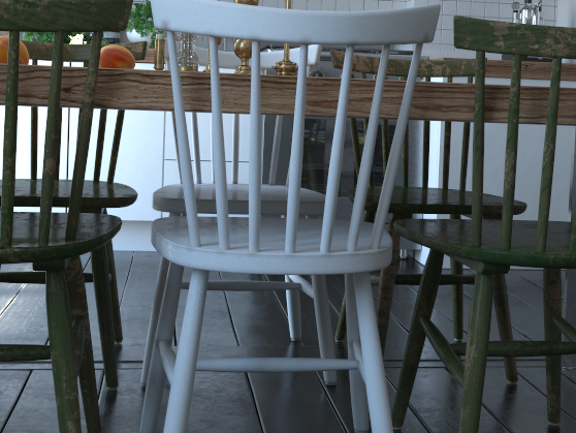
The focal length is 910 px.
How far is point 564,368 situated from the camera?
238 centimetres

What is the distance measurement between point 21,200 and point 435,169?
2092 millimetres

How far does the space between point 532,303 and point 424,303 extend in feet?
4.87

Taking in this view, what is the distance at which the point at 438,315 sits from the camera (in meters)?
2.98

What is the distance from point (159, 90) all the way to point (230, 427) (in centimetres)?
81

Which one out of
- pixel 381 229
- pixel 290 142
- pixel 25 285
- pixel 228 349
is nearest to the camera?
pixel 381 229

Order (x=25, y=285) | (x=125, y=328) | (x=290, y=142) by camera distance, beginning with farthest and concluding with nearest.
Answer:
(x=290, y=142), (x=25, y=285), (x=125, y=328)

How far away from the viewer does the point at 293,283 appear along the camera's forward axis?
7.80 ft

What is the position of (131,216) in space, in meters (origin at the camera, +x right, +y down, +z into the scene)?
(-0.67, 0.00, 3.91)

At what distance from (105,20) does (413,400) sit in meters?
1.20

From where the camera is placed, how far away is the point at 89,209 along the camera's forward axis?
211 centimetres

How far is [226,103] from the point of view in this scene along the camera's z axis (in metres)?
1.44

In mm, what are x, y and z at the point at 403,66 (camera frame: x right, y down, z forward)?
(334, -433, 2601)

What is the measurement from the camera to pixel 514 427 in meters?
1.98

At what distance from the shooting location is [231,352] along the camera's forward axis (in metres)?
2.45

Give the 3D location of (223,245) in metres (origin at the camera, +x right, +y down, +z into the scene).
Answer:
(-0.10, 0.04, 1.43)

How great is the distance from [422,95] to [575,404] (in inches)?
40.2

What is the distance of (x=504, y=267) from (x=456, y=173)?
220 centimetres

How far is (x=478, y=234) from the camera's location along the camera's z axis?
156 centimetres

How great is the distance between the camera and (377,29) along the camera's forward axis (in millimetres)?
1346

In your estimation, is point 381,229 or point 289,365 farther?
point 289,365

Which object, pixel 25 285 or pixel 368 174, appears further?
pixel 25 285

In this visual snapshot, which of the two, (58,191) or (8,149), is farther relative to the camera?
(58,191)
